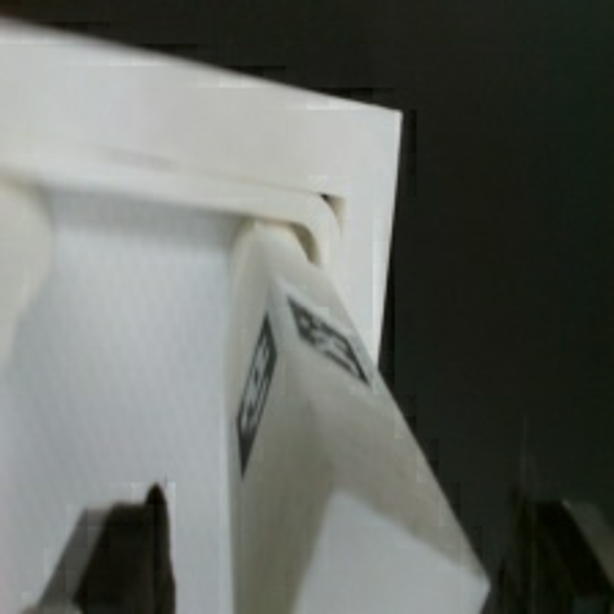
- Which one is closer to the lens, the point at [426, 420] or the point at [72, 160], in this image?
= point at [72, 160]
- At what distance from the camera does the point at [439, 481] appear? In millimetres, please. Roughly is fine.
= 232
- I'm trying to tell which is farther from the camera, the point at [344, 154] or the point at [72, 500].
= point at [72, 500]
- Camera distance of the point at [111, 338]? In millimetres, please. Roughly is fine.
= 184
